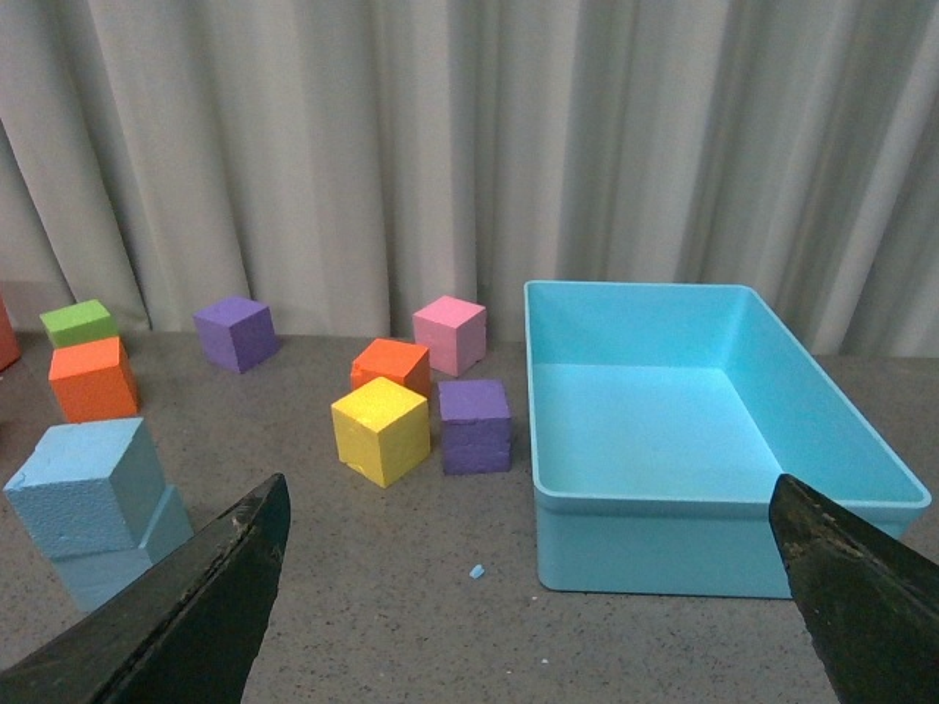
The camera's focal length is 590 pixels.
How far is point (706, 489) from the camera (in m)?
0.492
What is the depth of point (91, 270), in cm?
68.9
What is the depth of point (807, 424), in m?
0.477
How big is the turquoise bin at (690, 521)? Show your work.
Actual size ≈ 27.9 cm
Edge pixels: (531, 436), (887, 444)
Size in the image = √((887 − 531)² + (444 − 436)²) = 356 px
